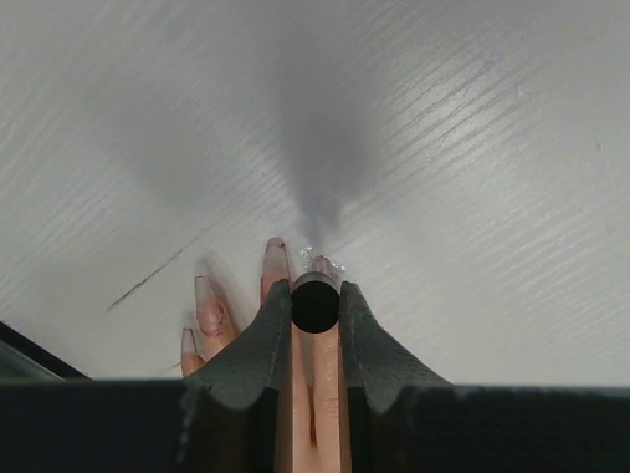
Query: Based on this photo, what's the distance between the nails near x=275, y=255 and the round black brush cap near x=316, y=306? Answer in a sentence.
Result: I get 4 cm.
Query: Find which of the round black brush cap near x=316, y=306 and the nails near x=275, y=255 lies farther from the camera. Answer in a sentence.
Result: I'd go with the nails.
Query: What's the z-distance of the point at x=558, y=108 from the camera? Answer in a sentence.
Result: I'd say 14 cm.
